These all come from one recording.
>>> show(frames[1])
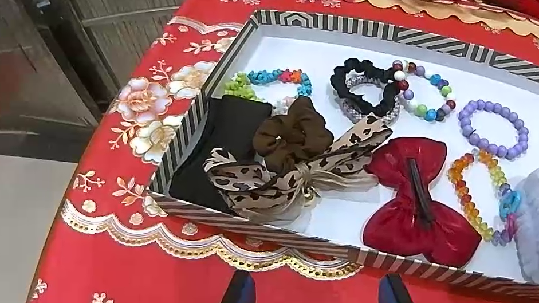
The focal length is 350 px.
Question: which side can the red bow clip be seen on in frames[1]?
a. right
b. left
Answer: a

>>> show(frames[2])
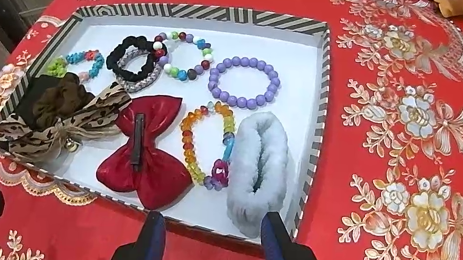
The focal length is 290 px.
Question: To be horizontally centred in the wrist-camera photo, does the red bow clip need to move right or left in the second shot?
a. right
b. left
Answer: a

